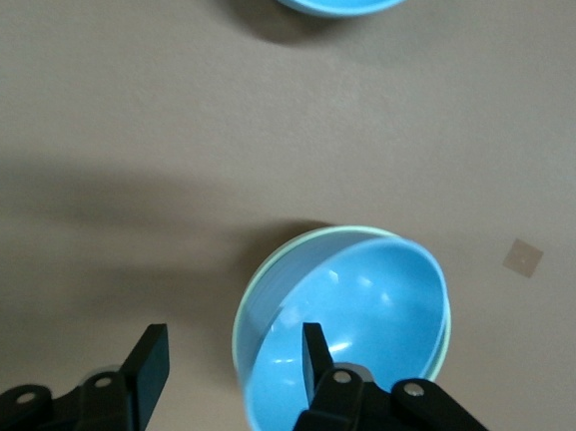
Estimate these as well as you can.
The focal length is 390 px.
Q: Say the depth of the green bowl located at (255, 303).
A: 207 millimetres
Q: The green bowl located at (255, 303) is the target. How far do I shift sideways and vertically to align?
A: Right: 8 millimetres, up: 1 millimetre
